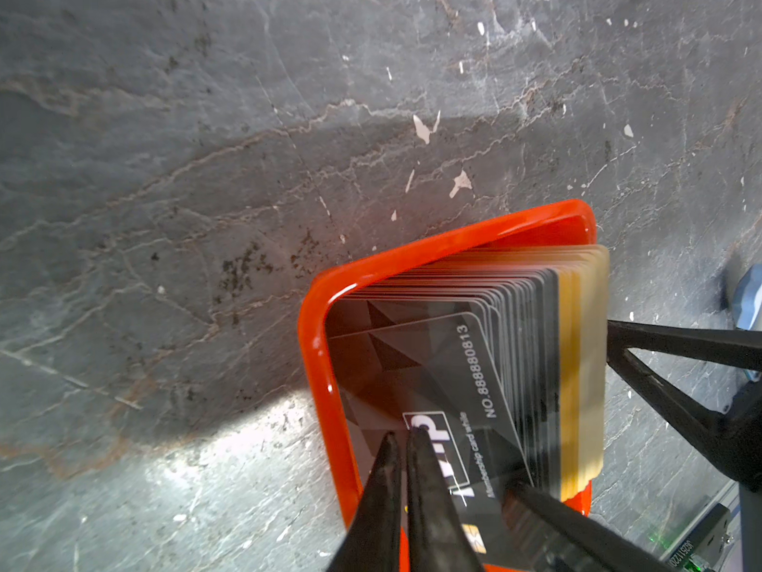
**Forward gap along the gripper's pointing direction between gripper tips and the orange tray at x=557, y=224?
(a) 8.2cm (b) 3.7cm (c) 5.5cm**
b

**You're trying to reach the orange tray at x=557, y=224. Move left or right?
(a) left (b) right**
b

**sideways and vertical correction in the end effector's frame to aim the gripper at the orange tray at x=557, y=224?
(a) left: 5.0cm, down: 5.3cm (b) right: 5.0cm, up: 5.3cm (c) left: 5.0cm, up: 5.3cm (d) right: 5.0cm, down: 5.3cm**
b

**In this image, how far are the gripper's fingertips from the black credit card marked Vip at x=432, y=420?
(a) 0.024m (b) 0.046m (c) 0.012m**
c

